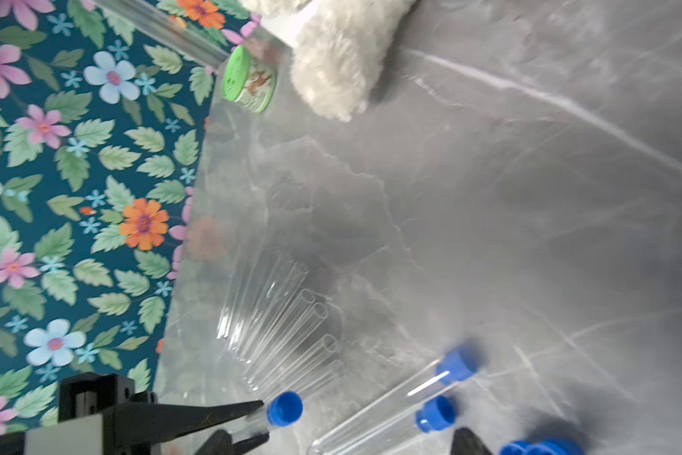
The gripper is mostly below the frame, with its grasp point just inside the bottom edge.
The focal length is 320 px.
the blue stopper at column 437, row 413 forward offset from fingertips along the tool axis = 6 cm
gripper advance to level with the test tube at column 452, row 369 = 7 cm
sideways move to the blue stopper at column 437, row 413 = right by 6 cm
the test tube at column 452, row 369 L-R distance from jaws = right by 6 cm
